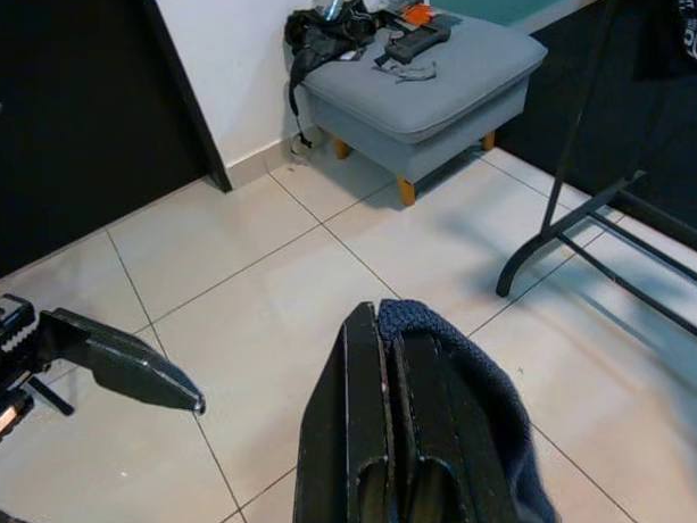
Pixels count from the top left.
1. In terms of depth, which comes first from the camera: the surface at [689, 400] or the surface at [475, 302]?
surface at [689, 400]
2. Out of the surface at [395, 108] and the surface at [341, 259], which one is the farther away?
surface at [341, 259]
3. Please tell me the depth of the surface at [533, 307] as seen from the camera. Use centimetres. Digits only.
104.7
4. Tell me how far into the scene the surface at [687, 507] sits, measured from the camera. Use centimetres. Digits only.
78.6
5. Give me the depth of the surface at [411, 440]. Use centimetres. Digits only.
7.0
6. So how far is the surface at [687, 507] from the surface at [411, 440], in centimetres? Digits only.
98.2
